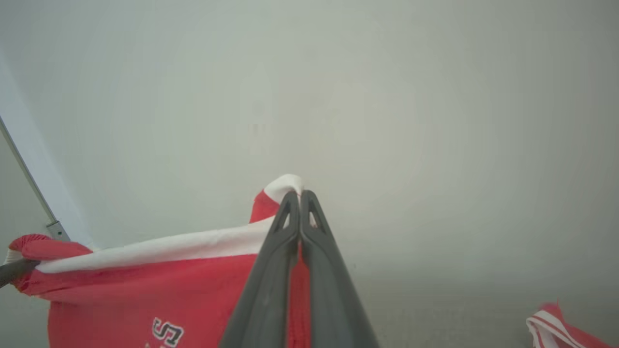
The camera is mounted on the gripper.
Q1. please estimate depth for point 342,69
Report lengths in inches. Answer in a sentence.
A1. From where the picture was taken, point 342,69 is about 15.8 inches away.

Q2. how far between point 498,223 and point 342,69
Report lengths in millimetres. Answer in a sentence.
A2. Taking depth into account, point 498,223 and point 342,69 are 367 millimetres apart.

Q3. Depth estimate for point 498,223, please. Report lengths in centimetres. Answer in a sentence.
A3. Point 498,223 sits 38.5 centimetres from the camera.

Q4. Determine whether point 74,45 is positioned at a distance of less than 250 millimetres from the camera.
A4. no

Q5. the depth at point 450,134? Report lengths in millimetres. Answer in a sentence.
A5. The z-distance from the camera to point 450,134 is 370 millimetres.

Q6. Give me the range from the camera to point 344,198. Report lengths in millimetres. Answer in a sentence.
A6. The camera is separated from point 344,198 by 472 millimetres.

